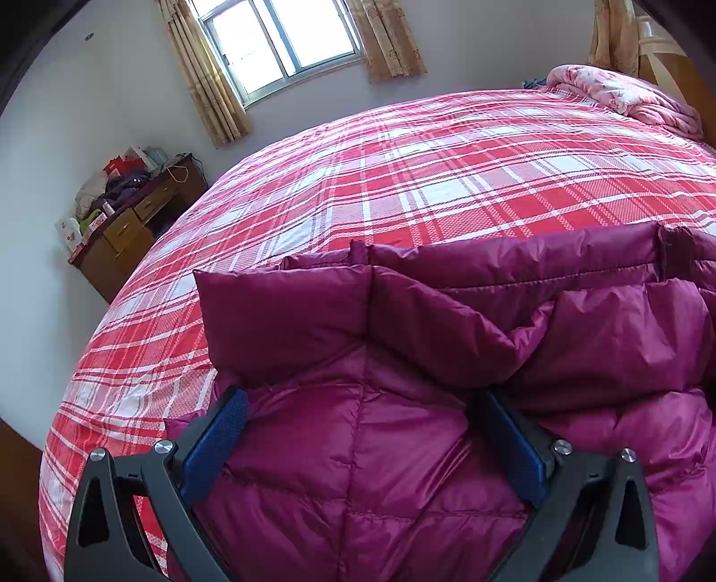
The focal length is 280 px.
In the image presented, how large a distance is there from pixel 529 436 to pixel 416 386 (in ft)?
0.145

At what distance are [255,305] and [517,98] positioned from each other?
0.924 meters

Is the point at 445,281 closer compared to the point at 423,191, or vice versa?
the point at 445,281

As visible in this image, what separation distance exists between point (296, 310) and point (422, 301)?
0.042 m

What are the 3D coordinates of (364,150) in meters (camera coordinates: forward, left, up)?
(0.421, -0.007, 0.272)

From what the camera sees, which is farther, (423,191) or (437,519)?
(423,191)

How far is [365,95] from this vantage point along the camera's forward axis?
1.446m

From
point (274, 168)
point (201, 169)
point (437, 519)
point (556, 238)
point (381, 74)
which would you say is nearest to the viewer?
point (437, 519)

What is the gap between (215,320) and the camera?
96 mm

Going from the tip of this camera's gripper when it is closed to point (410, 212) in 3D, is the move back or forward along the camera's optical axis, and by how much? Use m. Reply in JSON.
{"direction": "forward", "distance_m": 0.104}

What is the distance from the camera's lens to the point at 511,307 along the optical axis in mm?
87

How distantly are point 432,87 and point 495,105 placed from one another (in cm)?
127.9

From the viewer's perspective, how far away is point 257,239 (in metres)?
0.306

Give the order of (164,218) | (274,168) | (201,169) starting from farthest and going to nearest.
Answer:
1. (201,169)
2. (164,218)
3. (274,168)

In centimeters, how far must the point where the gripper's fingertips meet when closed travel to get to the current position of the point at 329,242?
14.5

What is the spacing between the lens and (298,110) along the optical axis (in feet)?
5.013

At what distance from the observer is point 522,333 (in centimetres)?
8.0

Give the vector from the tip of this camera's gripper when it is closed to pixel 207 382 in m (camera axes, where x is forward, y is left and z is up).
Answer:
(0.044, 0.110, -0.018)

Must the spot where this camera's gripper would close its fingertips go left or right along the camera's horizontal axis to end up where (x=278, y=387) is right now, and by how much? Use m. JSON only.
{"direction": "left", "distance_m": 0.033}

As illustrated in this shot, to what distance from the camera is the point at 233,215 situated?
416mm

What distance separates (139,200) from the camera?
48.27 inches

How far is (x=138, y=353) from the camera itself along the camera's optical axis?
0.238 metres

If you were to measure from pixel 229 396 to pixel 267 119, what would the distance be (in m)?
2.110

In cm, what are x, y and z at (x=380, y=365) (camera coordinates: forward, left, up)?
(9.8, -0.7, -2.1)

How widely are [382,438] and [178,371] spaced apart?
0.638 ft

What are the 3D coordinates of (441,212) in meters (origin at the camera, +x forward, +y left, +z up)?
(0.221, -0.070, 0.082)

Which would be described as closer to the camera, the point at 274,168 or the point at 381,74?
the point at 274,168
